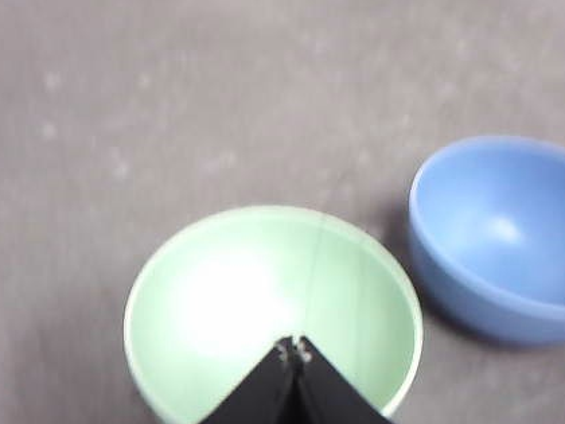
**Question:** How far does the blue bowl at pixel [533, 237] lie from the point of view of this shot, in millimeters?
**Answer:** 436

**Question:** Which sits further from the lens, the green bowl at pixel [271, 312] or point [386, 120]?
**Answer:** point [386, 120]

**Question:** Point [3, 183] or point [447, 391]: which one is farther away from the camera?
**Answer:** point [3, 183]

**Question:** How do point [507, 284] and point [168, 78] compare, which is closer to the camera?
**Answer:** point [507, 284]

**Question:** What depth would a depth sensor at the camera report for point [474, 160], in millimeters?
**Answer:** 430

